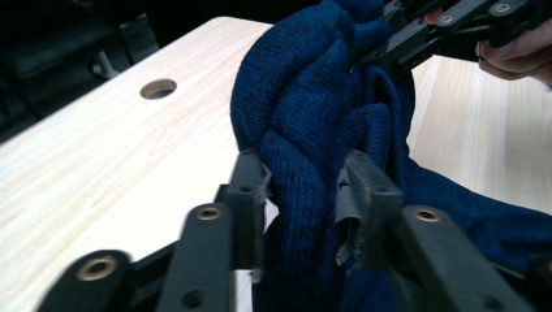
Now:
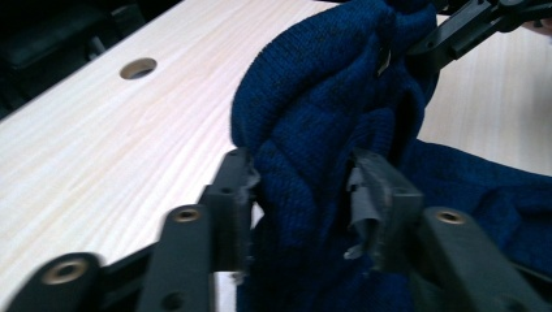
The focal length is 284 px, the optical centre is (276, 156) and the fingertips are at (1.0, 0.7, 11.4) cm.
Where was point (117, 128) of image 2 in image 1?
[139, 146]
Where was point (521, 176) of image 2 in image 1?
[501, 207]
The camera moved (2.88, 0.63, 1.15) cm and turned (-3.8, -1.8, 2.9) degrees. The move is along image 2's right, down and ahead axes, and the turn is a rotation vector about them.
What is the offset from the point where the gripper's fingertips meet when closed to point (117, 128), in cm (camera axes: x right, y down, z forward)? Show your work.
Match in image 1: (139, 146)
Lens distortion: small
With the camera's turn undone = (139, 146) rotated by (3.8, 1.8, -2.9) degrees = (149, 134)
Parallax in x = 149 - 117 = 32 px
Pixels from centre = 149 - 276 = -127 px
Depth = (focal length × move right - pixels from centre × move ahead) / parallax = (284 × 2.88 - (-127) × 1.15) / 32 = (817.92 - (-146.05)) / 32 = 963.97 / 32 = 30.1 cm
Right of the camera ≈ -17.0 cm
Down from the camera ≈ -3.0 cm
Offset = (right, down, depth) - fingertips = (-17.0, -3.0, 30.1) - (1.0, 0.7, 11.4) = (-18.0, -3.7, 18.7) cm
Between the fingers? no
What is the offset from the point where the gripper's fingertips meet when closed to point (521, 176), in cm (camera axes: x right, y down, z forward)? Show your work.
Match in image 1: (501, 207)
Lens distortion: small
With the camera's turn undone = (501, 207) rotated by (3.8, 1.8, -2.9) degrees = (516, 177)
Parallax in x = 516 - 521 = -5 px, too small to triangulate
Estimated depth ≈ 20.9 cm
Right of the camera ≈ 18.3 cm
Down from the camera ≈ 1.5 cm
Offset = (right, down, depth) - fingertips = (18.3, 1.5, 20.9) - (1.0, 0.7, 11.4) = (17.3, 0.8, 9.5) cm
Between the fingers? no
